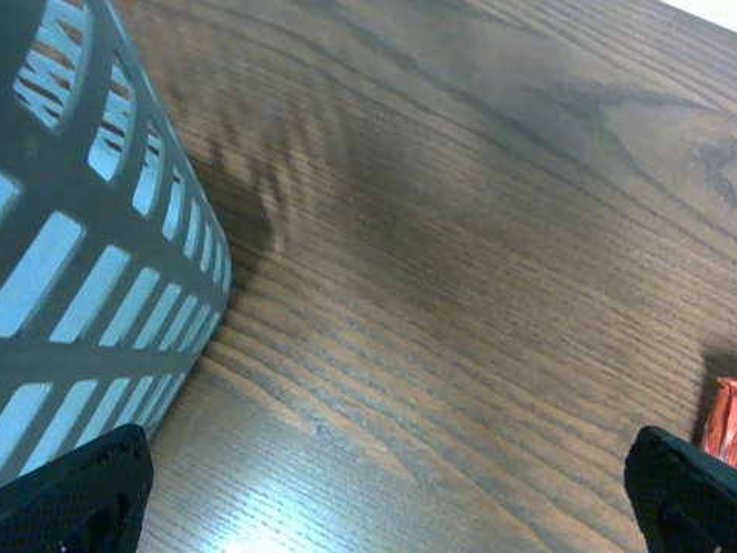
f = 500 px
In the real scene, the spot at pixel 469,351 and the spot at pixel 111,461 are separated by 219 mm, point to point.
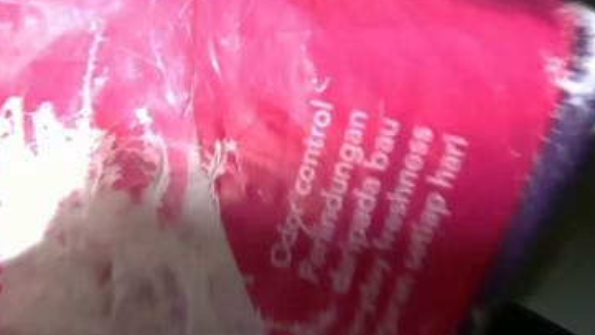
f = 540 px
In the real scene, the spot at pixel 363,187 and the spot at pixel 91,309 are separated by 45 mm, point to point.
